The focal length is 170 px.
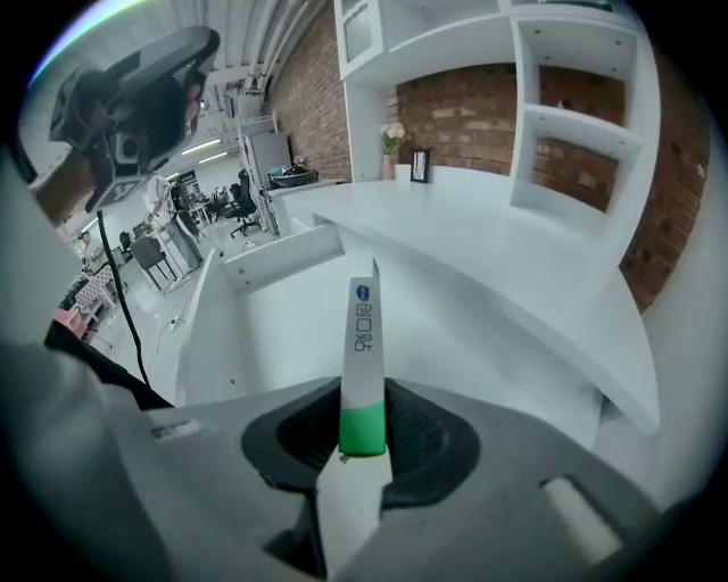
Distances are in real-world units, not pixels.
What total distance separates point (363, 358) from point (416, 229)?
0.628 ft

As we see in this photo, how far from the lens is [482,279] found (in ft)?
0.426

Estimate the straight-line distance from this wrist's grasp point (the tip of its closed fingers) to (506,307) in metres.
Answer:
0.124

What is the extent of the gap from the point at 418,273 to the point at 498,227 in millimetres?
157

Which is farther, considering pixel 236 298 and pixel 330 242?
pixel 330 242

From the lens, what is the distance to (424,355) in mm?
217

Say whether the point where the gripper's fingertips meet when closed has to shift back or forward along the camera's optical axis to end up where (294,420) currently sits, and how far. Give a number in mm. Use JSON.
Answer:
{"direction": "back", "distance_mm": 47}

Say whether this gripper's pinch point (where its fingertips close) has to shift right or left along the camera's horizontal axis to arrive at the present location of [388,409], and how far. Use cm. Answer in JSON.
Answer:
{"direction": "right", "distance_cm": 2.1}

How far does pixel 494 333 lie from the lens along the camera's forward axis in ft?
0.563

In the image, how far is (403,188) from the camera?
56.4cm

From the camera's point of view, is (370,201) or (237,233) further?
(237,233)

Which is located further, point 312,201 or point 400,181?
point 400,181

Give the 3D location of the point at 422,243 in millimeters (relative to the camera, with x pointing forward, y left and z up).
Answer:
(186, -65, 55)

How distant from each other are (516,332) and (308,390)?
201 millimetres

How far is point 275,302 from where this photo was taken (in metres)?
0.315

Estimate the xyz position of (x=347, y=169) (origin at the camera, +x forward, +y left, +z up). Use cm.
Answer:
(130.9, 14.7, 106.6)

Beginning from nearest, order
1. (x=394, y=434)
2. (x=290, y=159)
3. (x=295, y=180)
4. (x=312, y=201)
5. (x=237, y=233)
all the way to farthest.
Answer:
(x=394, y=434)
(x=312, y=201)
(x=295, y=180)
(x=290, y=159)
(x=237, y=233)

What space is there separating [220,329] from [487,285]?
325 millimetres

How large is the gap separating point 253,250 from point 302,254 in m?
0.112

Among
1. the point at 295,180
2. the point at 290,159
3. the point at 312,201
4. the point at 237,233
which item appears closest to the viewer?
the point at 312,201

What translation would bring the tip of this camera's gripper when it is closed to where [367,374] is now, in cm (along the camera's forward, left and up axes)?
(-0.9, -0.9, 0.4)

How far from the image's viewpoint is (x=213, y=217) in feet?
14.183

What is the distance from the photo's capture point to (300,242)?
1.254 feet

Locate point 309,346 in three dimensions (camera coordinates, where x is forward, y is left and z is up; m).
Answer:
(0.241, 0.080, -0.078)

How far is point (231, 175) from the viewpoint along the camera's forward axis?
14.289ft

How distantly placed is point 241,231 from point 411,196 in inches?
147.25

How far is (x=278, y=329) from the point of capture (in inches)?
10.50
